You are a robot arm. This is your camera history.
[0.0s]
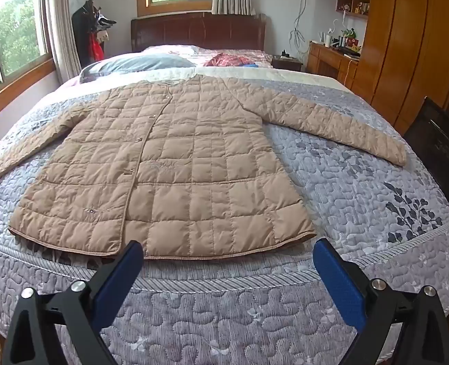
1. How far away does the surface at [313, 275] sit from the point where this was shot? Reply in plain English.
Looks like 0.23 meters.
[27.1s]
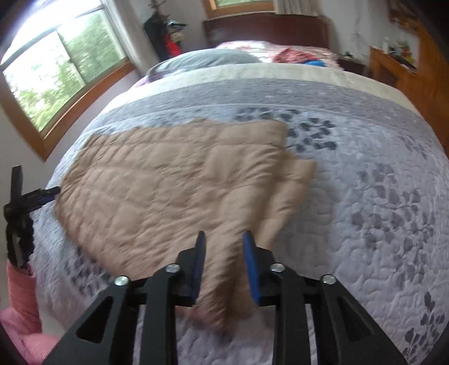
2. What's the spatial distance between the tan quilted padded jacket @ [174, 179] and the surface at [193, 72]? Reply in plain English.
~0.60 meters
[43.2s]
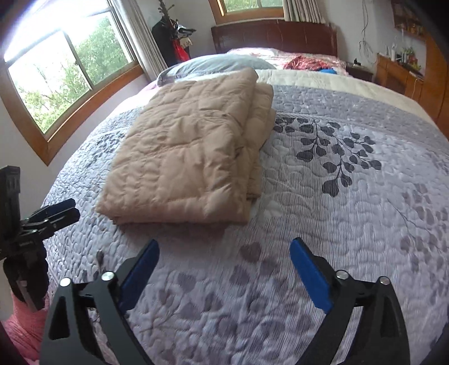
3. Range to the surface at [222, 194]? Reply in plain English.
0.14 meters.
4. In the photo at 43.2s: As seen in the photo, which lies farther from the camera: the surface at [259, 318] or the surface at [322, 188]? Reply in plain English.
I'd go with the surface at [322, 188].
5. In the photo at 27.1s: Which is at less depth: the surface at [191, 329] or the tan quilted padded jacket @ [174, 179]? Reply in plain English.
The surface at [191, 329] is nearer.
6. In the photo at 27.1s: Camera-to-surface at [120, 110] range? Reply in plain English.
The camera is 0.56 meters from the surface at [120, 110].
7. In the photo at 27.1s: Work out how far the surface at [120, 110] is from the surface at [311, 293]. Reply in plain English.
My estimate is 0.79 meters.
